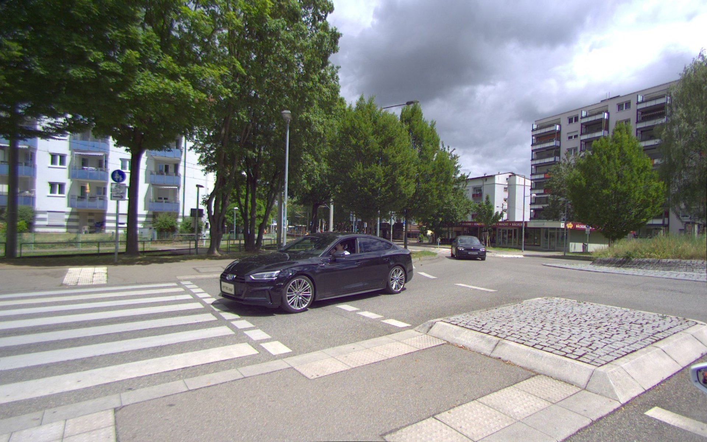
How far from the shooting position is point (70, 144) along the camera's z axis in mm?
35644

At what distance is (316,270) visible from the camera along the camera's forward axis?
671 cm

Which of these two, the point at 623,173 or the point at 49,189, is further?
the point at 49,189

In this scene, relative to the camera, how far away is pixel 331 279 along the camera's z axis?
7.02m

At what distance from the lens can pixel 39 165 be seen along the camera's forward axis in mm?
34803

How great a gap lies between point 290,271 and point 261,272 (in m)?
0.67

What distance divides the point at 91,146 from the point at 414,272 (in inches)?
1509

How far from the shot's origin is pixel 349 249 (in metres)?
8.16

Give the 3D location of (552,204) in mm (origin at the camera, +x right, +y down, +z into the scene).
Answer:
(30968, -2835, 57141)

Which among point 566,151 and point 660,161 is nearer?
point 660,161

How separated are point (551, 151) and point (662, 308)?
72549mm

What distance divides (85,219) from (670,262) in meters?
45.3

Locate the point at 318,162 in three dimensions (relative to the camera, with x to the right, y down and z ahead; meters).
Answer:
(-2.08, -3.24, 20.16)

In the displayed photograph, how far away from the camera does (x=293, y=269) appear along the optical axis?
6.58m

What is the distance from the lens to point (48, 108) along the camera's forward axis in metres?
10.9

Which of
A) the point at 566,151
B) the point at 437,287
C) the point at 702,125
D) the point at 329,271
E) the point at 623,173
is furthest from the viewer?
the point at 566,151

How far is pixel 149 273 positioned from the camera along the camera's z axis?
400 inches

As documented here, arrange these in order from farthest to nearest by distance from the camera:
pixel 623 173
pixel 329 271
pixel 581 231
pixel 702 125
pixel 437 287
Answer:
pixel 581 231, pixel 702 125, pixel 623 173, pixel 437 287, pixel 329 271

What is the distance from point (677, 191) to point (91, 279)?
43539 mm

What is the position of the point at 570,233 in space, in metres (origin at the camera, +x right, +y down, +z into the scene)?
(25.52, 1.17, 43.24)

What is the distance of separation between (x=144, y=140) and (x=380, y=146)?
30.7 feet

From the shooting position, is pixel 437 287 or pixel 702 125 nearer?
pixel 437 287

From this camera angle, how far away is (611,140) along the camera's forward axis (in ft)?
95.6
